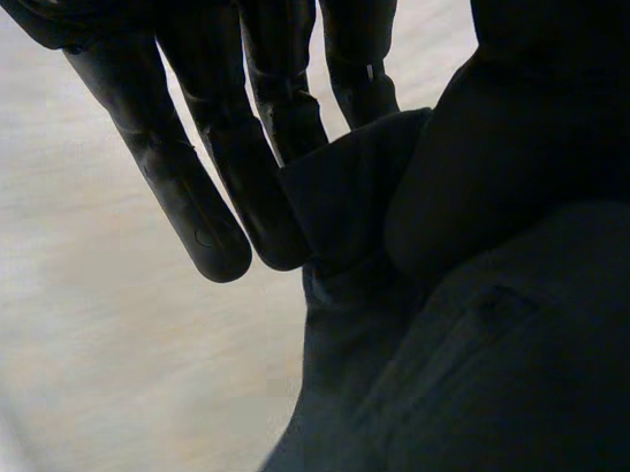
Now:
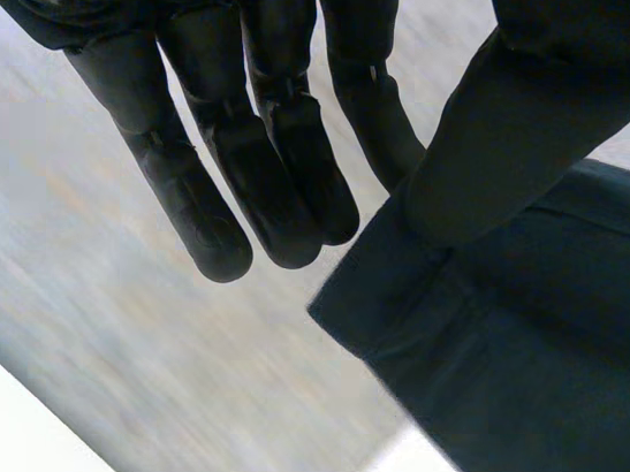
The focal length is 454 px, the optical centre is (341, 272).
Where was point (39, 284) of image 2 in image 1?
[112, 410]
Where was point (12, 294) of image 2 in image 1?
[82, 417]
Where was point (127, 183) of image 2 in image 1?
[223, 305]
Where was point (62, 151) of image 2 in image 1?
[164, 268]
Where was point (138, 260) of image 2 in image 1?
[222, 392]
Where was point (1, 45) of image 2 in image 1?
[130, 168]
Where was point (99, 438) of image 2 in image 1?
out of view
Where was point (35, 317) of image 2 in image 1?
[99, 447]
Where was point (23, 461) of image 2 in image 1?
out of view
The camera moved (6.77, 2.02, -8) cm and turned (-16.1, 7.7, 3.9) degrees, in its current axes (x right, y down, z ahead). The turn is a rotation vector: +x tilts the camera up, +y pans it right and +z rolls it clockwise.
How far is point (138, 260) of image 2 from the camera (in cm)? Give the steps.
Match in image 1: (222, 392)
Lens distortion: small
Without the rotation = (222, 392) rotated by (16.1, -7.7, -3.9) degrees = (164, 274)
Shift in x = 164 - 138 = 26 px
Pixels from centre = 164 - 341 = -177 px
Depth = (focal length * move right - pixels from centre * move ahead) / shift = (454 * 6.77 - (-177) * (-8)) / 26 = (3073.58 - 1416) / 26 = 1657.58 / 26 = 63.8 cm
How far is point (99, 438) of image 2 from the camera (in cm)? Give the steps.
Match in image 1: out of view, so can't triangulate
Depth by eye ~ 62.6 cm
